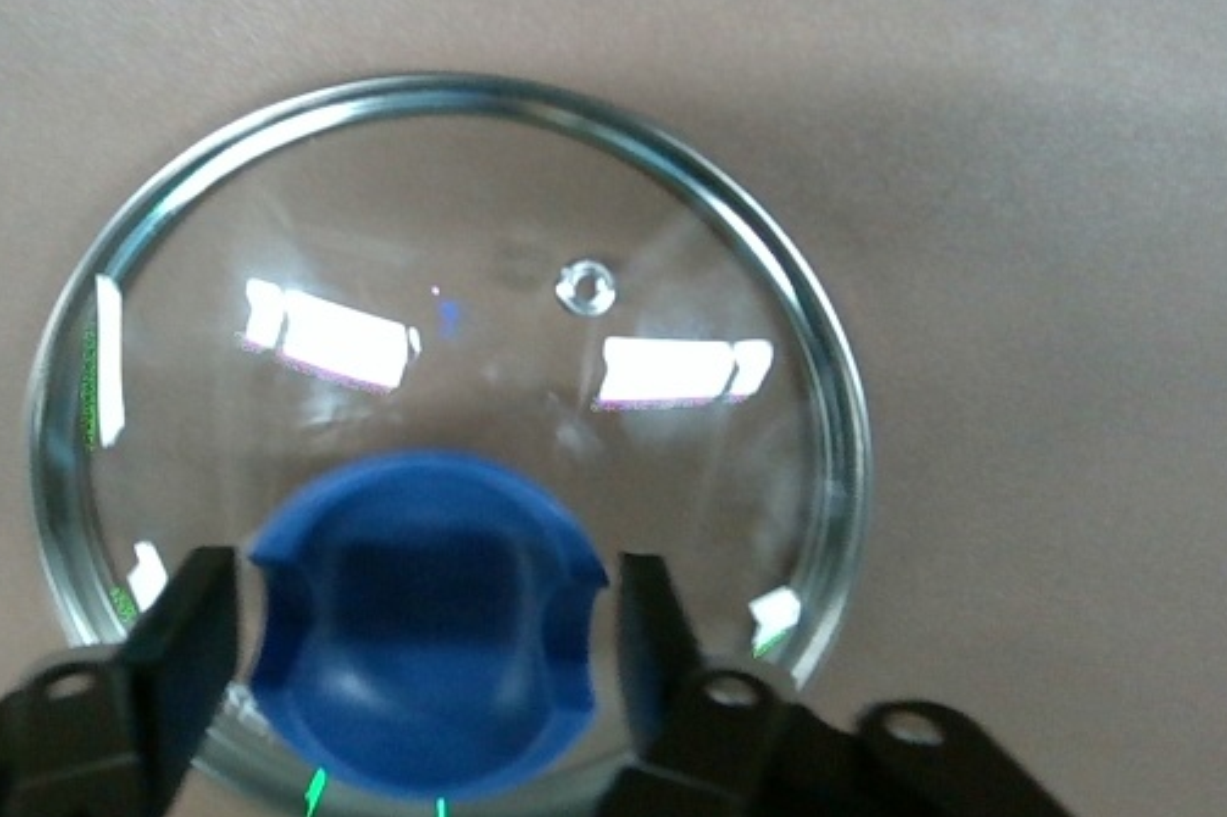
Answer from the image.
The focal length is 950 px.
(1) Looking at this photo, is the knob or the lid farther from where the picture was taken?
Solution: lid
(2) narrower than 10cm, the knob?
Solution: yes
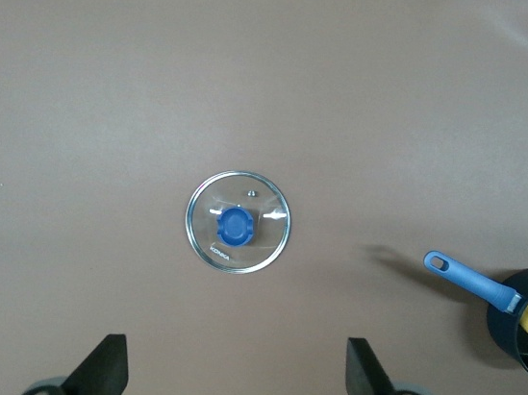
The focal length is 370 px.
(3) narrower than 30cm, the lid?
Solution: yes
